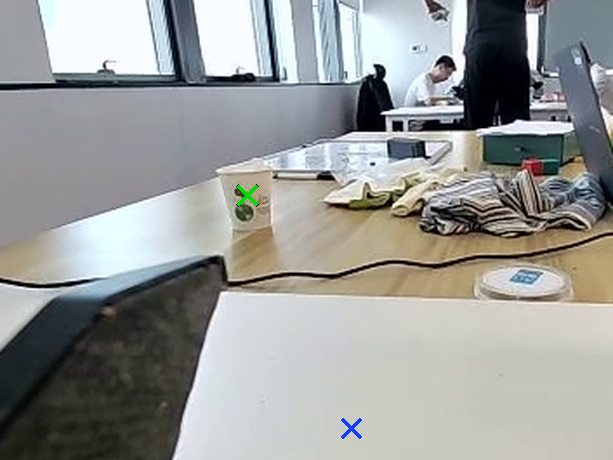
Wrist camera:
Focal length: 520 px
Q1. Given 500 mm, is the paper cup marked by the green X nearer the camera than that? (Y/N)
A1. N

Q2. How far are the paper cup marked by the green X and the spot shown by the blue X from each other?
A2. 532 mm

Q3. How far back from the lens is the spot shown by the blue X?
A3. 274 mm

